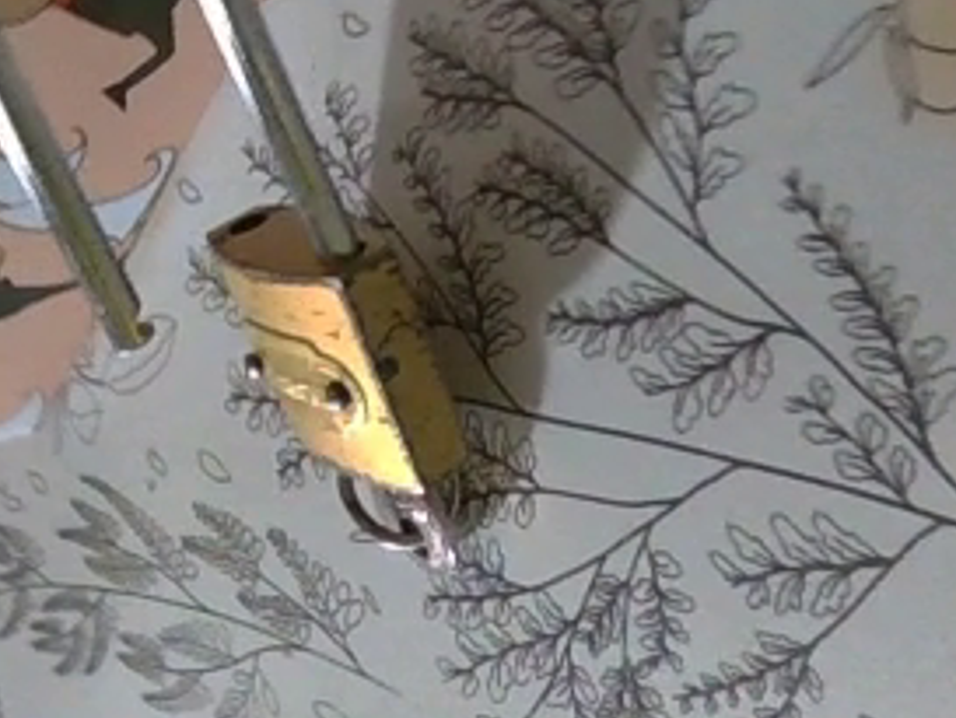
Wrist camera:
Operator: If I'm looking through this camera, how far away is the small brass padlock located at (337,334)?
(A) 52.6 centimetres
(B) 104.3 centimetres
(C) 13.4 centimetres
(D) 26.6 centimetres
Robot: C
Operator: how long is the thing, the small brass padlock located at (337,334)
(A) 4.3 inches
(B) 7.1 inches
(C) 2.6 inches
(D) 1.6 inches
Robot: D
